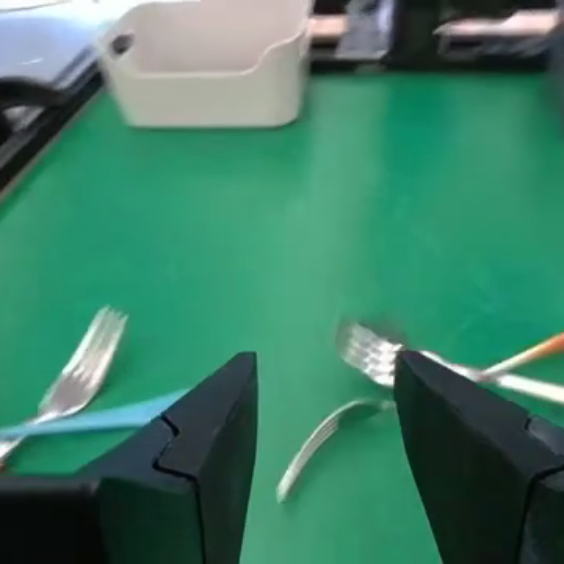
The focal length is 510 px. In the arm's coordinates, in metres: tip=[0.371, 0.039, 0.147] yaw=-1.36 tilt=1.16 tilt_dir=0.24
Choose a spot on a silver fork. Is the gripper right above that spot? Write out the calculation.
Silver fork: at (312, 445)
Spot straight below the gripper: below the picture
Error right in the picture ≈ -0.006 m
Error up in the picture ≈ 0.065 m
Picture right, in the arm's axes = (cos(yaw), sin(yaw)) = (cos(-1.36), sin(-1.36)) = (0.209, -0.978)
Picture up, in the arm's axes = (-sin(yaw), cos(yaw)) = (0.978, 0.209)
Move = error right × picture right + error up × picture up = -0.006 × (0.209, -0.978) + 0.065 × (0.978, 0.209) = (0.062, 0.019) m
Goal = tip + move = (0.371, 0.039) + (0.062, 0.019) = (0.433, 0.058) m
Length of the move = √(0.062² + 0.019²) = 0.065 m
Lined up (within 0.02 m)? 0.065 ≥ 0.02, so no
